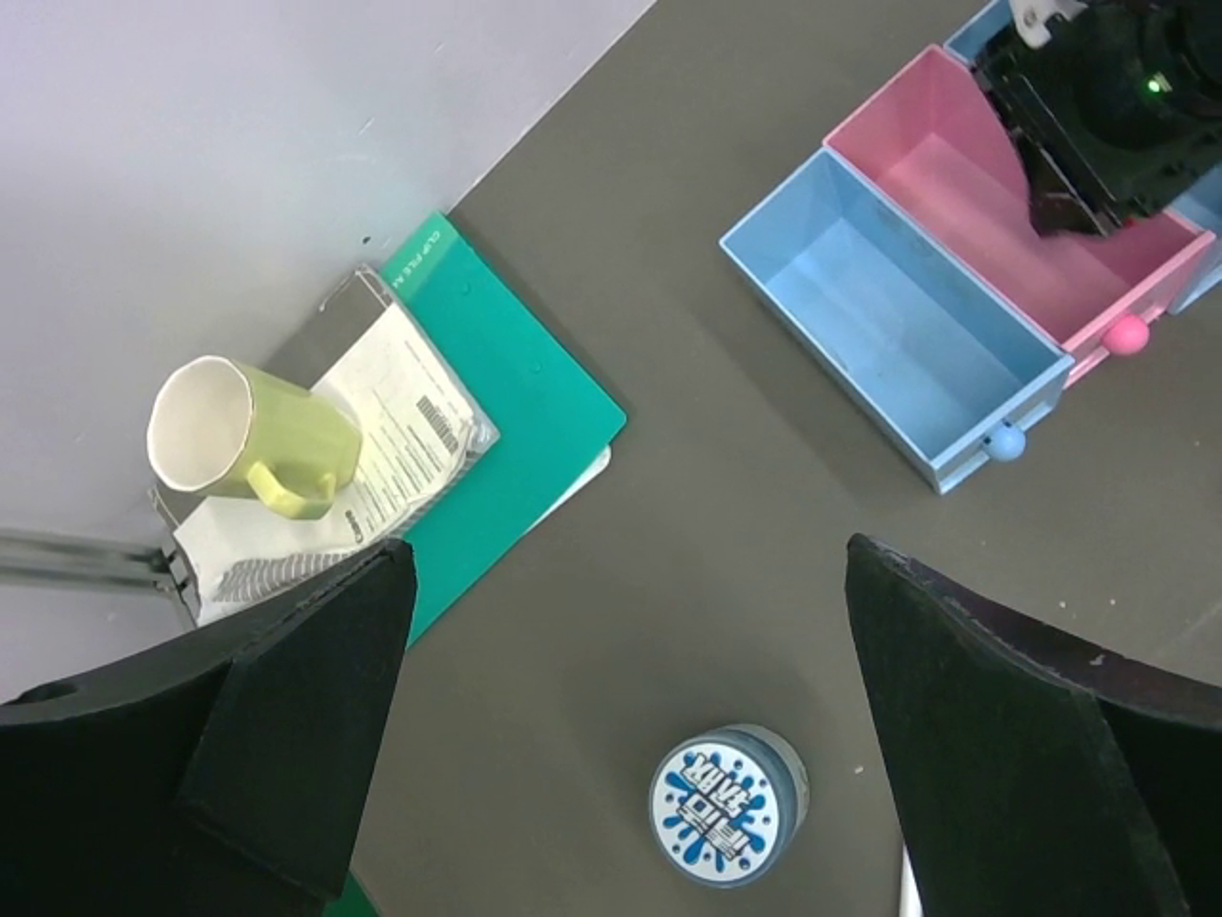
- How wide does the yellow-green cup measure?
A. 8 centimeters
B. 5 centimeters
- A. 8 centimeters
- What distance is the pink bin from the camera at?
A. 85 centimeters
B. 44 centimeters
- B. 44 centimeters
- What is the distance between the camera and the green folder at (554, 415)?
A. 49 centimeters
B. 209 centimeters
C. 24 centimeters
D. 101 centimeters
- A. 49 centimeters
